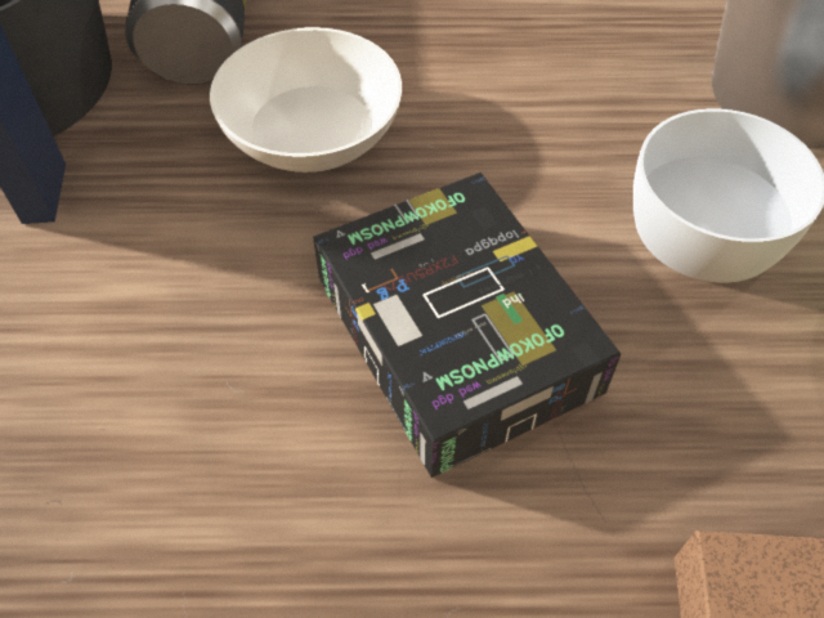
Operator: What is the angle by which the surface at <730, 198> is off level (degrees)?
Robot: 0
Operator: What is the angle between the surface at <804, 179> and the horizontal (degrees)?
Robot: 86
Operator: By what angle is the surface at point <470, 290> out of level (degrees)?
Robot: 0
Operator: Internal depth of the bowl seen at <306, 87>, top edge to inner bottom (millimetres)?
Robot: 23
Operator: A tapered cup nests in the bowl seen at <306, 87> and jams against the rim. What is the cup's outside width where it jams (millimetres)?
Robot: 81
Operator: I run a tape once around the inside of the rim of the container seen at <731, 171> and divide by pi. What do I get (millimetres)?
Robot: 70
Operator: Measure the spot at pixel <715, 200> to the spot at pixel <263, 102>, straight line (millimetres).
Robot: 210
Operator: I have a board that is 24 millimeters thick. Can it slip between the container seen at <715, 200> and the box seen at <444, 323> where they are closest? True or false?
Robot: True.
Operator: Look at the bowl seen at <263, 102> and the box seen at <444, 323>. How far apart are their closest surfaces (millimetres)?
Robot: 36
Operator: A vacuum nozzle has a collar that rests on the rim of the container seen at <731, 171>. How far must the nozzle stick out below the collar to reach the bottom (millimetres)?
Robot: 25
